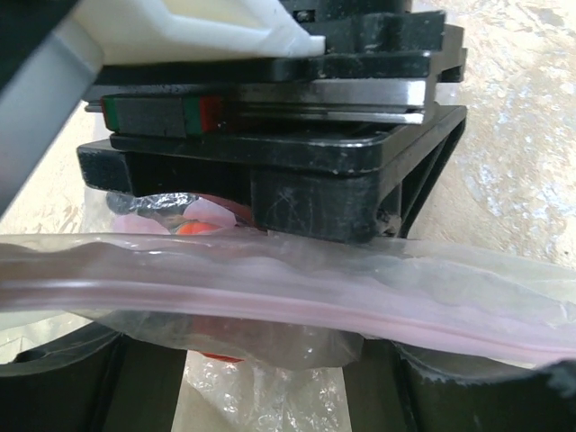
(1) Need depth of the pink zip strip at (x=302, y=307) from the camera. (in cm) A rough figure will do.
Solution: 9 centimetres
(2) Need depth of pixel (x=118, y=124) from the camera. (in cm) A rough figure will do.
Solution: 8 centimetres
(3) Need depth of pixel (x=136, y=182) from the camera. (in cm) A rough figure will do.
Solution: 9 centimetres
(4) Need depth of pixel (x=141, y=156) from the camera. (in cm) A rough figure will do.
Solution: 9 centimetres
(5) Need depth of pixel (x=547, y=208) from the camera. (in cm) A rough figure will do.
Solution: 20 centimetres
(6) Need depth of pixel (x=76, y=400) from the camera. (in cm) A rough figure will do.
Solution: 6 centimetres
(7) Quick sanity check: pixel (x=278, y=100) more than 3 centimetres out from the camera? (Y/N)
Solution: Y
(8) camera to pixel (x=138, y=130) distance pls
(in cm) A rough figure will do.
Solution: 8 centimetres
